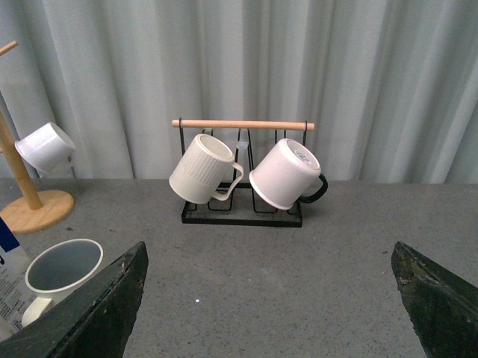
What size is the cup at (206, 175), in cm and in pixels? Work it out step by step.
Real span ≈ 11.6 cm
Endpoints: (190, 202), (226, 145)
Span in the image = sqrt((226 - 190)^2 + (202 - 145)^2) = 67 px
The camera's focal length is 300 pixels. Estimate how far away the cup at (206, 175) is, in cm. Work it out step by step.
Depth = focal length * real span / span in the image = 300 * 11.6 / 67 = 51.9 cm
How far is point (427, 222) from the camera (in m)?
0.564
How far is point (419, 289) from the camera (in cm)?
8.5
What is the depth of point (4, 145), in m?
0.506
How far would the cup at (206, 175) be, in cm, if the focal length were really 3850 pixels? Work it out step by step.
Depth = focal length * real span / span in the image = 3850 * 11.6 / 67 = 666.6 cm
